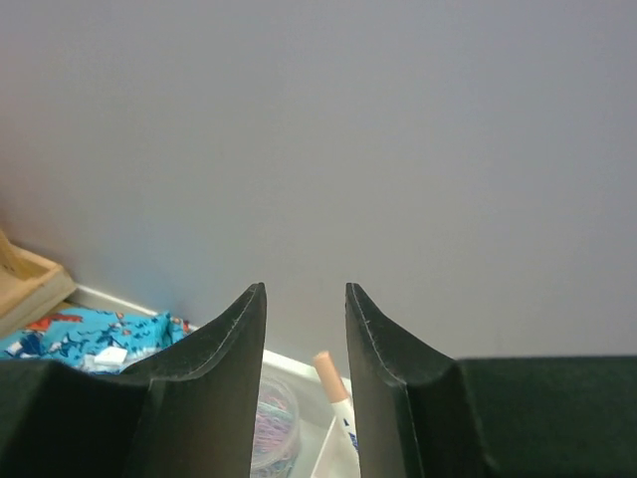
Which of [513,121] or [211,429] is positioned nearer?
[211,429]

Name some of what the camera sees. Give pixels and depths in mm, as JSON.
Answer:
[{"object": "peach-capped marker", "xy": [333, 383], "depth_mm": 247}, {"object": "white organiser", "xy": [314, 410], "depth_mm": 277}]

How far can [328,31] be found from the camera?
0.923 feet

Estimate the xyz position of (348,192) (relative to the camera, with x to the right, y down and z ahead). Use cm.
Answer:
(2.5, -4.4, 35.7)

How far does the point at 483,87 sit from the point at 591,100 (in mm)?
65

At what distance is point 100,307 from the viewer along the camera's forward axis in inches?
25.93

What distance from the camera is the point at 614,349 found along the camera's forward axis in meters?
0.343

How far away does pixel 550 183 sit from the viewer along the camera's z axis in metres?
0.282

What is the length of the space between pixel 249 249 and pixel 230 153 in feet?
0.396

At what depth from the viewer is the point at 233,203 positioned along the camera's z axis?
424 mm

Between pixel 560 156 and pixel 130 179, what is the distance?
1.460 feet

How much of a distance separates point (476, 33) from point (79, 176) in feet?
1.626

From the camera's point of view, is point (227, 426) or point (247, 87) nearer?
point (227, 426)

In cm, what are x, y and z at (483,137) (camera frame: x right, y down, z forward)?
(11.8, -7.5, 28.2)

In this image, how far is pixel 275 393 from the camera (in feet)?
0.870

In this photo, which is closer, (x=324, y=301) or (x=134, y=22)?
(x=134, y=22)

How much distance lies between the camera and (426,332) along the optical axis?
16.67 inches

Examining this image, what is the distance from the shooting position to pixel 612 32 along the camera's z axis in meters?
0.220
